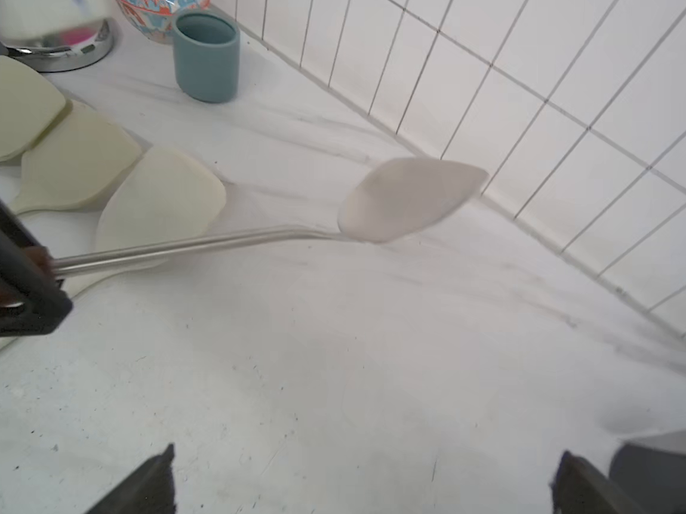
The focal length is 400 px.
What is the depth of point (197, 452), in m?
0.29
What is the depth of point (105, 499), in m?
0.08
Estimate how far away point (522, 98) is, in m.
0.49
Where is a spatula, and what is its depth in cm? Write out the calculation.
Pixel: (79, 159)
Edges: (38, 142), (97, 198)
Size in pixels = √((97 - 38)² + (198 - 142)²) = 81 px
Physical size ≈ 7.6 cm
Depth = focal length · physical size / size in pixels = 400 · 7.6 / 81 = 37.5 cm
